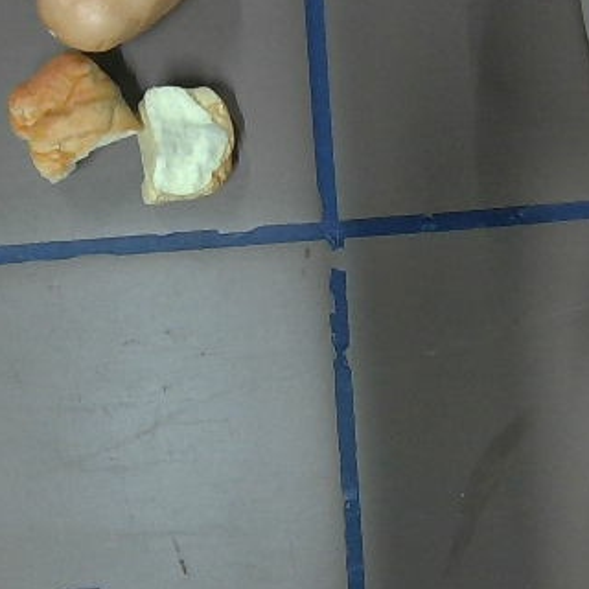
Prompt: right or left: to end up in the horizontal centre of the frame, which way does the orange-brown crusty chunk at 69,111 move?
(1) left
(2) right
Response: (2)

Prompt: Is the orange-brown crusty chunk at 69,111 thinner than 10 cm in width?
(1) Yes
(2) No
Response: (1)

